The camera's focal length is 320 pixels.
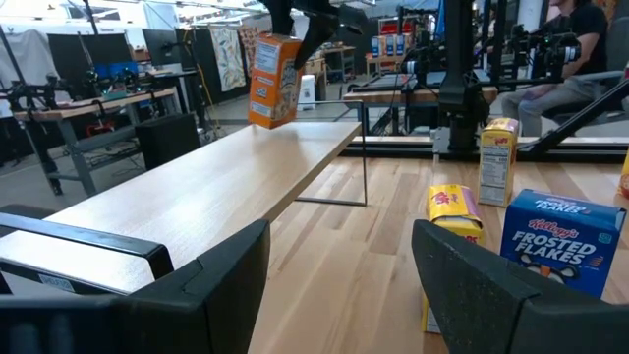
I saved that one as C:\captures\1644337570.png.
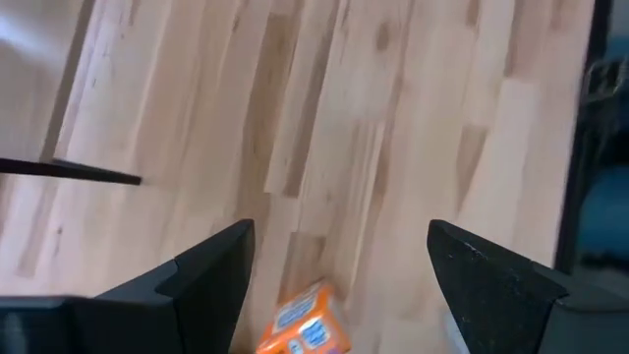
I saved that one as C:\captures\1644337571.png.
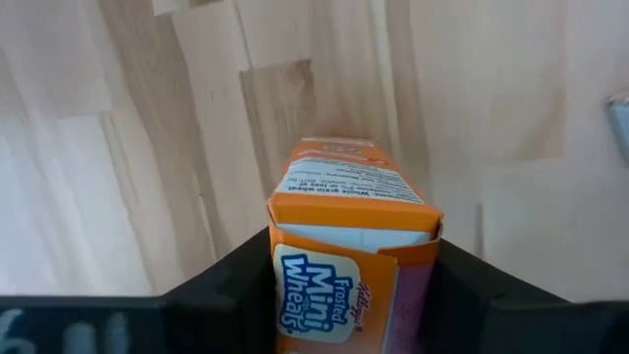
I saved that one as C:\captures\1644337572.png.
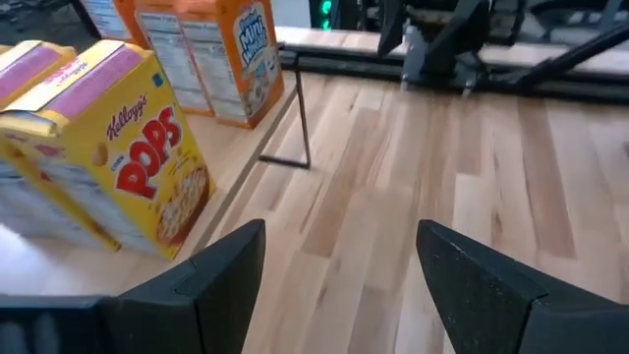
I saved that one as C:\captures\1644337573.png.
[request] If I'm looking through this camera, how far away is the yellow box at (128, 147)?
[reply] 0.17 meters
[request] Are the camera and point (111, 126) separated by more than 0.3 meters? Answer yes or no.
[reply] no
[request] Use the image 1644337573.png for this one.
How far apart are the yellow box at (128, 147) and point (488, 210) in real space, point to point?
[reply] 0.40 meters
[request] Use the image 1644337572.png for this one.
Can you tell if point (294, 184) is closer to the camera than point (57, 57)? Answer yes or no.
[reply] yes
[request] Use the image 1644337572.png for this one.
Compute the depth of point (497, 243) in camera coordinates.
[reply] 0.19 meters
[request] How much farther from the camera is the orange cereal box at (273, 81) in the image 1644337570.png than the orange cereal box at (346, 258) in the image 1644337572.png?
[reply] 0.36 meters
